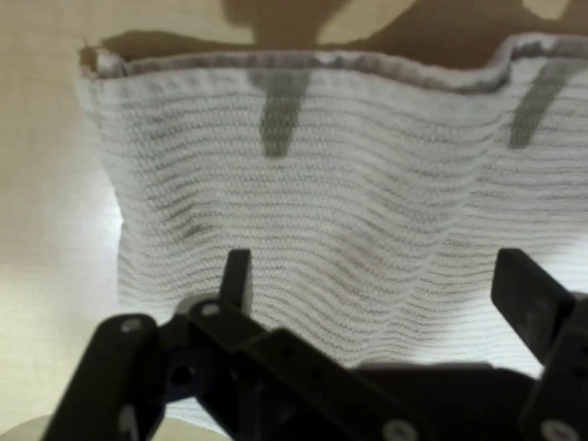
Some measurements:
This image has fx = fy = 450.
what depth is the surface at (51, 395) at
Roughly is fine.
Approximately 0.28 meters.

the depth at the surface at (361, 247)? Roughly is fine.
The surface at (361, 247) sits about 0.20 meters away.

Distance of the surface at (321, 286) from the lens? Roughly is fine.
0.21 meters.

Which object has the greater depth, the surface at (228, 70) or the surface at (500, 184)?
The surface at (500, 184) lies farther out.

What's the camera's distance to the surface at (98, 131)? Roughly is fine.
0.17 meters from the camera.

Distance of the surface at (118, 54) from camera < 0.3 meters? Answer yes or no.
yes

